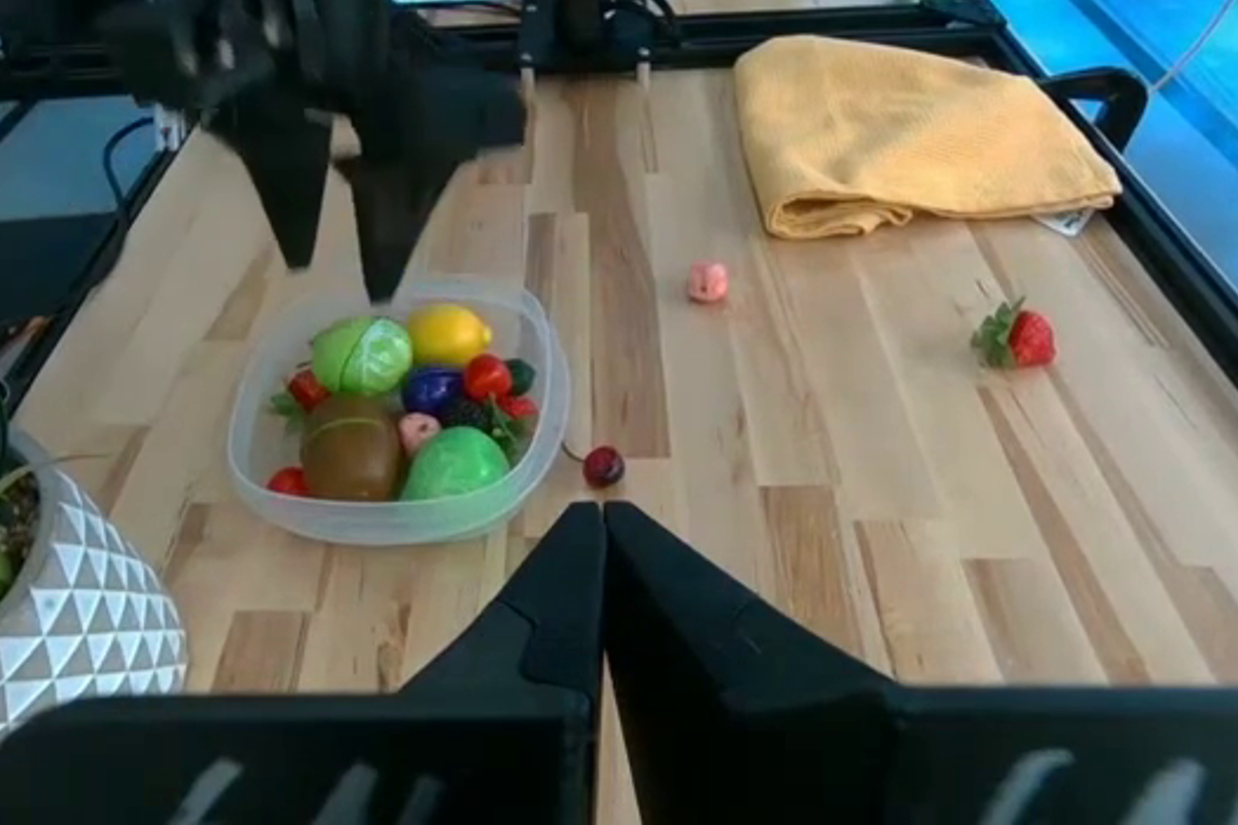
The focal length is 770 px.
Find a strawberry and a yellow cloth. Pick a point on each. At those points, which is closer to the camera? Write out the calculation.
Strawberry: pixel (1010, 340), depth ≈ 43.3 cm
Yellow cloth: pixel (890, 130), depth ≈ 54.6 cm
Compare the depths: 43.3 < 54.6
Closer to the camera: strawberry
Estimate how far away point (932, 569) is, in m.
0.362
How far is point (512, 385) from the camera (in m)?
0.405
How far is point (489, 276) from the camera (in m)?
0.523
